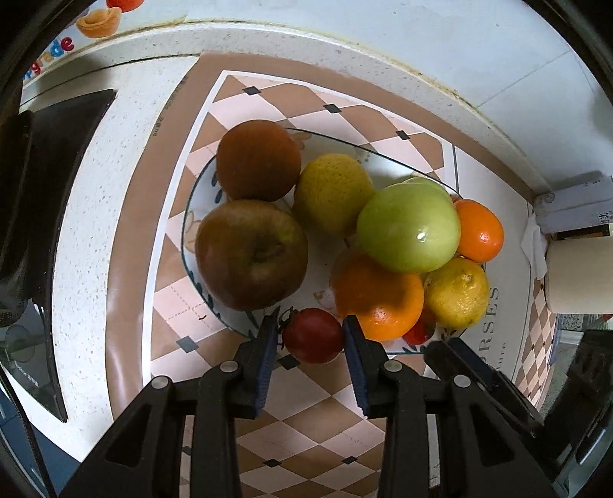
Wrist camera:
The distance between the lens and pixel 422,158 is 9 inches.
The distance between the lens and pixel 385,91 is 9 inches.
The distance between the lens and pixel 384,225 is 4 inches.
The distance between the lens and pixel 174,254 is 6 inches.
